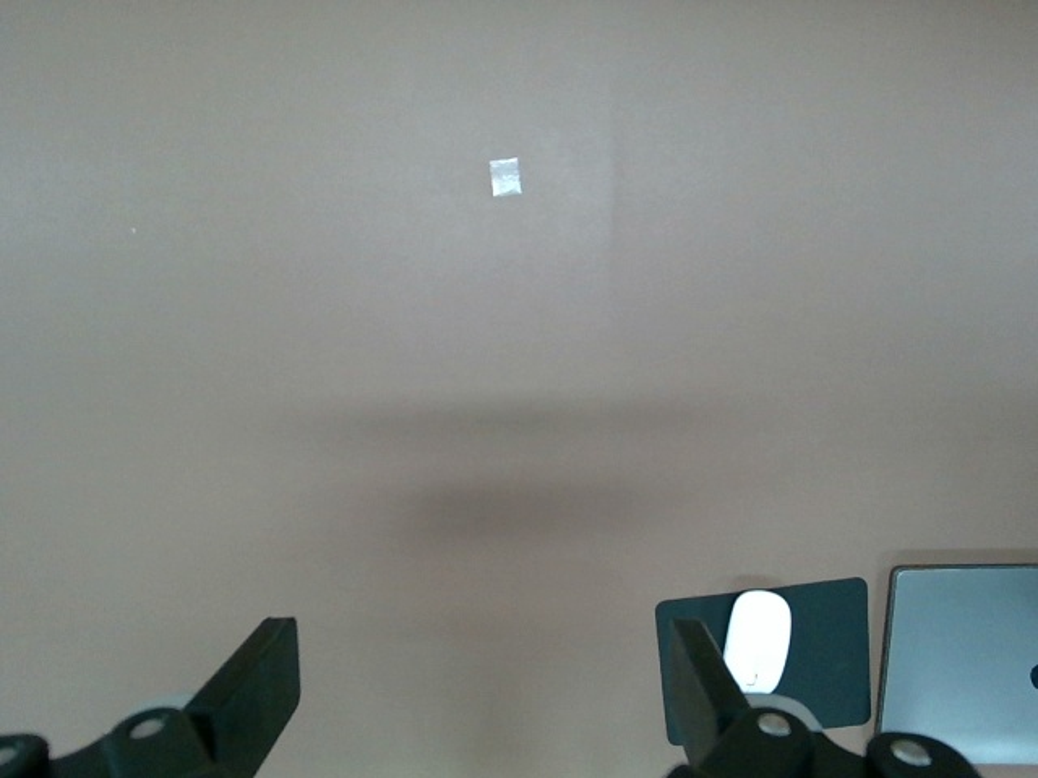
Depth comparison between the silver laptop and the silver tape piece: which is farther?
the silver laptop
